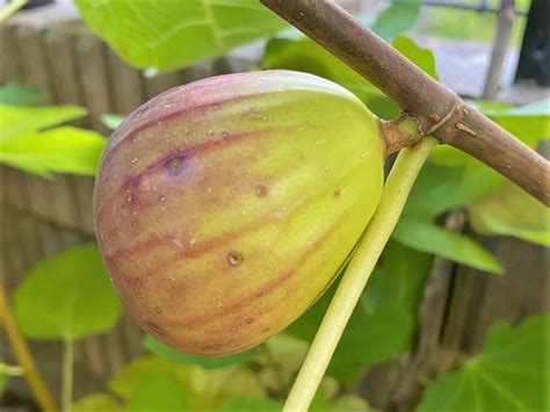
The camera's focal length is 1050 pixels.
> Please check if the unripe fig at (236, 203)'s width goes beyond 2 cm.
yes
> Depth reading at the unripe fig at (236, 203), in cm? Tell me briefly.
17.3 cm.
